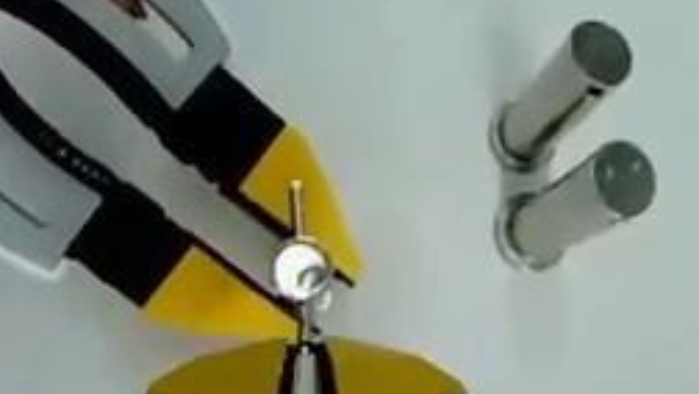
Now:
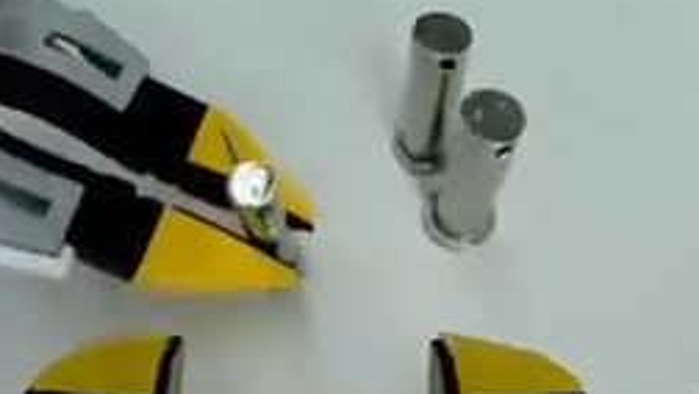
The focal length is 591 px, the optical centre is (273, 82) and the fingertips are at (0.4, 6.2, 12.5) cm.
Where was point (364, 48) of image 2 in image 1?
[490, 3]
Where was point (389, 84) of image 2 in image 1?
[510, 69]
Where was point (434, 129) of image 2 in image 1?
[544, 132]
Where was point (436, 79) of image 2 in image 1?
[573, 94]
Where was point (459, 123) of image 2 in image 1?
[585, 167]
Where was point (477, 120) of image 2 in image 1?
[606, 179]
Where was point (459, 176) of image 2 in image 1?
[554, 203]
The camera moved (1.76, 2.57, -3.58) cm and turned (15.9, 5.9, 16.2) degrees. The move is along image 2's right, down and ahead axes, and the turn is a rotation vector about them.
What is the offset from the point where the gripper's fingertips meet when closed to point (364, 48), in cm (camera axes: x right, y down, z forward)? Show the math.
Same point in image 1: (490, 3)
Lens distortion: too large to triangulate
Depth ≈ 26.7 cm
Right of the camera = (x - centre x) × depth / focal length = (364 - 273) × 26.7 / 591 = 4.1 cm
Down from the camera = (y - centre y) × depth / focal length = (48 - 82) × 26.7 / 591 = -1.5 cm
From the fingertips = (right, down, depth) - fingertips = (4.1, -1.5, 26.7) - (0.4, 6.2, 12.5) = (3.7, -7.7, 14.2) cm
Between the fingers? no
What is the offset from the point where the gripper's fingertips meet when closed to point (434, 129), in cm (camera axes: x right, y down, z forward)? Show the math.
Same point in image 1: (544, 132)
Lens distortion: large, but it has little effect on this depth
Corrected for the turn = (544, 132) rotated by (-15.9, -5.9, -16.2) degrees = (510, 226)
Parallax in y = 226 - 129 = 97 px
Pixels from centre = 226 - 82 = 144 px
Depth = (focal length × move down - pixels from centre × move ahead) / parallax = (591 × 2.57 - 144 × (-3.58)) / 97 = (1518.87 - (-515.52)) / 97 = 2034.39 / 97 = 21.0 cm
Right of the camera ≈ 5.9 cm
Down from the camera ≈ 1.7 cm
From the fingertips = (right, down, depth) - fingertips = (5.9, 1.7, 21.0) - (0.4, 6.2, 12.5) = (5.5, -4.5, 8.5) cm
Between the fingers? no
